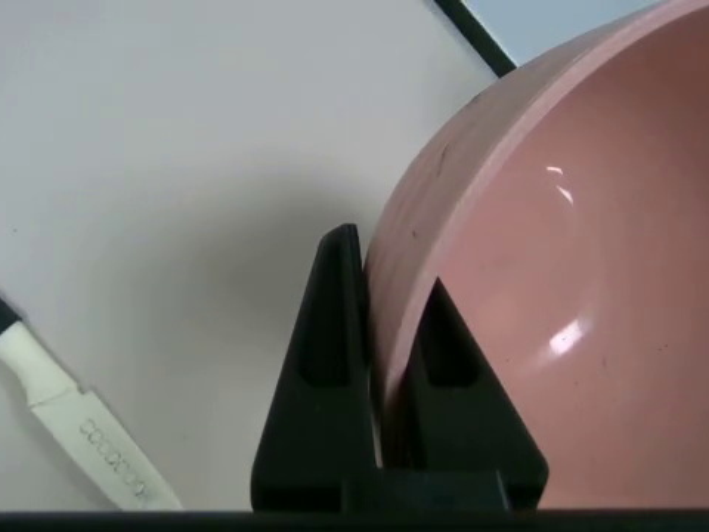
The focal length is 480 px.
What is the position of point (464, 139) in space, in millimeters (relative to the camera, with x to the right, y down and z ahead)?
(20, -23, 88)

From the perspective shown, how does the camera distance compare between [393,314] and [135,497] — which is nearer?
[393,314]

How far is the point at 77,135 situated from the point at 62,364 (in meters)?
0.160

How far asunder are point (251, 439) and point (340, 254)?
9.15 inches

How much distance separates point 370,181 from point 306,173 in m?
0.053

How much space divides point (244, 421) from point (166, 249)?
127 millimetres

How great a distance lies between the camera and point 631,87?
0.122 meters

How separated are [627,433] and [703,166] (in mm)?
82

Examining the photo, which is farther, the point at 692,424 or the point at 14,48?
the point at 14,48

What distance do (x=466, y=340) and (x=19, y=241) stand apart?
11.69 inches

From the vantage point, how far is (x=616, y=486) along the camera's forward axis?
5.79 inches

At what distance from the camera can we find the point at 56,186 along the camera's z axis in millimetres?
306

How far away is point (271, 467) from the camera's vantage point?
6.6 cm

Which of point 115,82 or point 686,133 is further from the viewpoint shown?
point 115,82

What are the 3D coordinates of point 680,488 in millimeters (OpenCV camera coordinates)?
(96, 65, 145)

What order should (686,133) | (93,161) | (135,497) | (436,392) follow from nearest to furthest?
(436,392) < (686,133) < (135,497) < (93,161)

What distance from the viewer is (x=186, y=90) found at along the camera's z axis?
37.1 cm

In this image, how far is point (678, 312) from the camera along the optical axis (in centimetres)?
15.5

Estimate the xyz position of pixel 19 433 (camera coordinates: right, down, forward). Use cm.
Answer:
(-17.5, 8.8, 24.3)

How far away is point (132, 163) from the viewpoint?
33.7 centimetres

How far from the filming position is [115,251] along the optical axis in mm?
307

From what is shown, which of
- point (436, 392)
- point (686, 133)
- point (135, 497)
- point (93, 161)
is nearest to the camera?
point (436, 392)

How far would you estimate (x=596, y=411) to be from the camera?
0.155 metres
